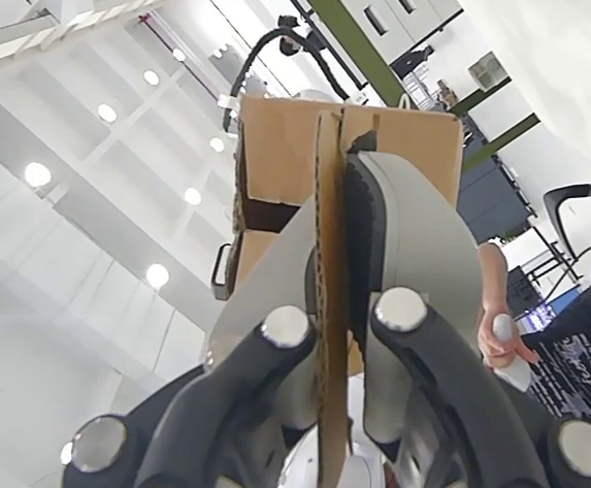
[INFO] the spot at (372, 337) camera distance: 0.09 m
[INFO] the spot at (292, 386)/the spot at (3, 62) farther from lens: the spot at (3, 62)
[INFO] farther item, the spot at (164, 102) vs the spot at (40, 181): the spot at (164, 102)
